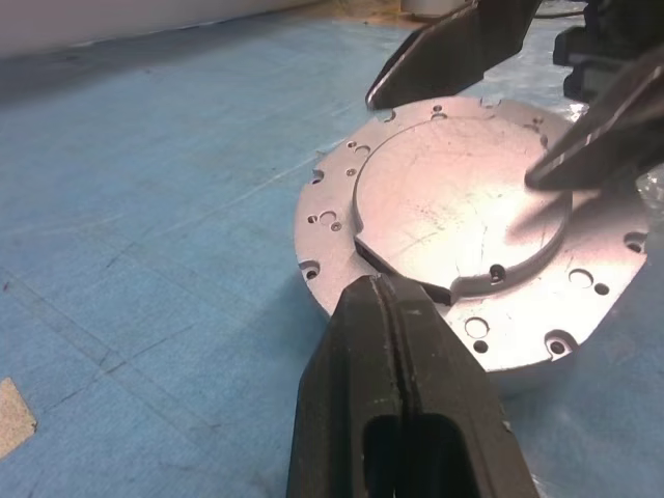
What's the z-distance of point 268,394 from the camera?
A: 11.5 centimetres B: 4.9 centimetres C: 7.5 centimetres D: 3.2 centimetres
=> A
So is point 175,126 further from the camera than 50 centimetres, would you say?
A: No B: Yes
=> A
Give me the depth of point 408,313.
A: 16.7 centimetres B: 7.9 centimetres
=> B
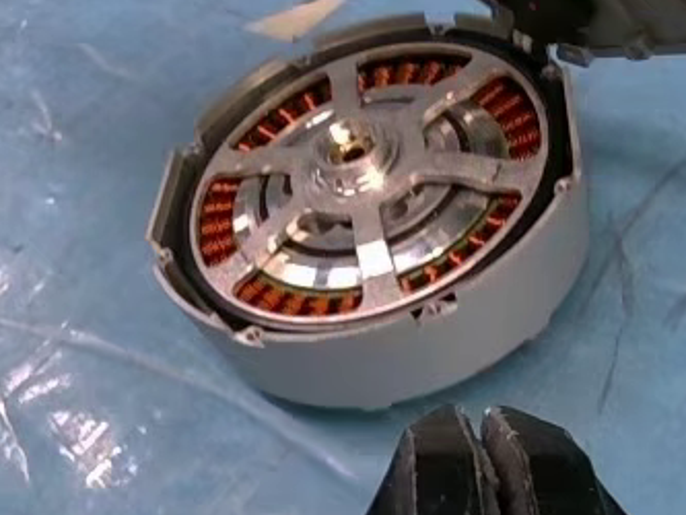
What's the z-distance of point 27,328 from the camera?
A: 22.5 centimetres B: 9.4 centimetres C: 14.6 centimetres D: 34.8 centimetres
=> A
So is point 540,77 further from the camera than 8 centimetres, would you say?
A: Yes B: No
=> A
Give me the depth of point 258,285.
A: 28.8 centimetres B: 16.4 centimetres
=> B
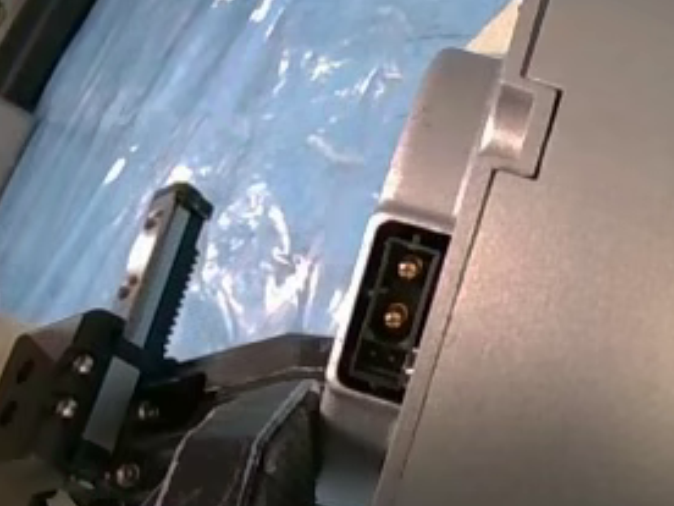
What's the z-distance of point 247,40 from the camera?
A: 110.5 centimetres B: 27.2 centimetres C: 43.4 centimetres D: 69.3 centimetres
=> C
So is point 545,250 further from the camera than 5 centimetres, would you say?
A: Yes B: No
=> A
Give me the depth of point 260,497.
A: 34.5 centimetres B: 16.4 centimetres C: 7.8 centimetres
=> C
